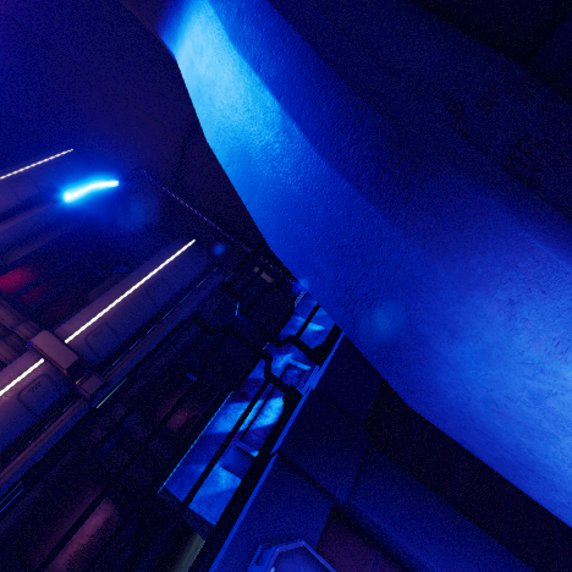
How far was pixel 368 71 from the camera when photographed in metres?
2.79

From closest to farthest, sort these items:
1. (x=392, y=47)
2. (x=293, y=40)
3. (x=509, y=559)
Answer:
(x=293, y=40)
(x=509, y=559)
(x=392, y=47)

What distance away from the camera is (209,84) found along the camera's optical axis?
3.50 m

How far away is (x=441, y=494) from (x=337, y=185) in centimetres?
287

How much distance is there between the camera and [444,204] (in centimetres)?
226

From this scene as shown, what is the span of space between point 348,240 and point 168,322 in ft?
25.0

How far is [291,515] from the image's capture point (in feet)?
8.97

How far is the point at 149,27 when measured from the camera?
16.6ft

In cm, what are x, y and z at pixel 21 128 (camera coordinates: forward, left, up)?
(1166, 855, 508)

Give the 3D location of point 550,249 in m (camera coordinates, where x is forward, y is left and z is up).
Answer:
(2.13, -1.35, 0.20)

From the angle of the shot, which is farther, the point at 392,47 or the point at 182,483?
the point at 392,47

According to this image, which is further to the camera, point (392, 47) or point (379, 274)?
point (392, 47)

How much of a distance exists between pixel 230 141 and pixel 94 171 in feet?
31.9

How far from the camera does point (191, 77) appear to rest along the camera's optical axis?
394 centimetres

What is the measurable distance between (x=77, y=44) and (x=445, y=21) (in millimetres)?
8408

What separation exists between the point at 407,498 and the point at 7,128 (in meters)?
14.5

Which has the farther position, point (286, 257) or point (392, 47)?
point (392, 47)

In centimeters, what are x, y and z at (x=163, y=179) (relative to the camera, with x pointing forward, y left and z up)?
(1002, 330, 287)

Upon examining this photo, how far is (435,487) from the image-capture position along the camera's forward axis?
363cm

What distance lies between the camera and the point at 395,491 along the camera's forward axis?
3129 millimetres

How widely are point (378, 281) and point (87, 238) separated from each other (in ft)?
34.8

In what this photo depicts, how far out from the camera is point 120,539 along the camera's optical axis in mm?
7437

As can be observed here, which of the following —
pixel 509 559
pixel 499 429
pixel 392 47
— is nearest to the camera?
pixel 499 429
